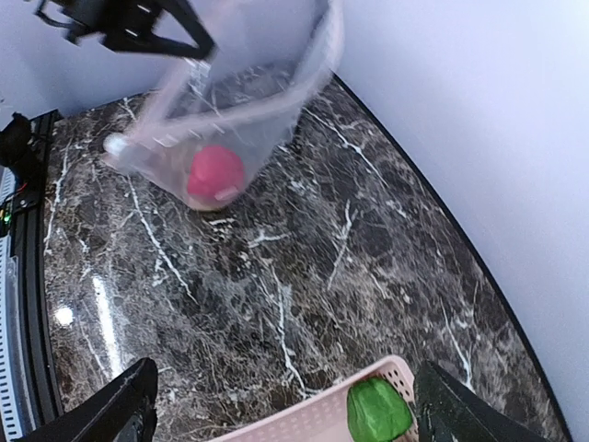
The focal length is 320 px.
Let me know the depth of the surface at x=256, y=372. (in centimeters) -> 37.6 cm.
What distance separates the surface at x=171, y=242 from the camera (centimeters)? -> 46.4 cm.
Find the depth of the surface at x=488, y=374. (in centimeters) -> 38.5 cm.
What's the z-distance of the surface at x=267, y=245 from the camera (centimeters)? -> 47.7 cm.
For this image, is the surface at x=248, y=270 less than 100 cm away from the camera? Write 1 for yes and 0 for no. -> 1
